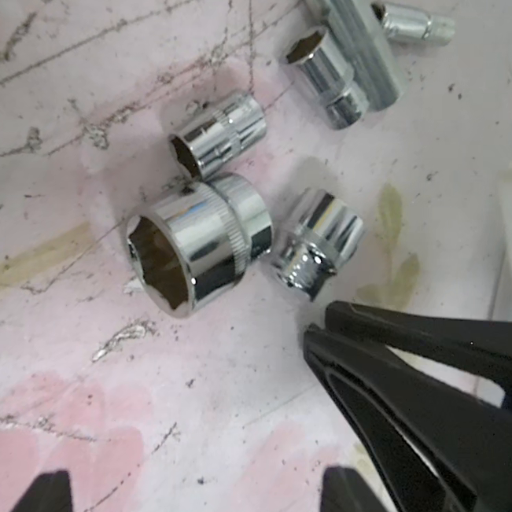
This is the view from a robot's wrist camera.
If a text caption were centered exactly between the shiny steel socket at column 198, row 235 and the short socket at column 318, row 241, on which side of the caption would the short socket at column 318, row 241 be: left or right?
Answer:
right
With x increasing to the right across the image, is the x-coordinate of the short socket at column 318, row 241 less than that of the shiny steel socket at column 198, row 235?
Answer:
no
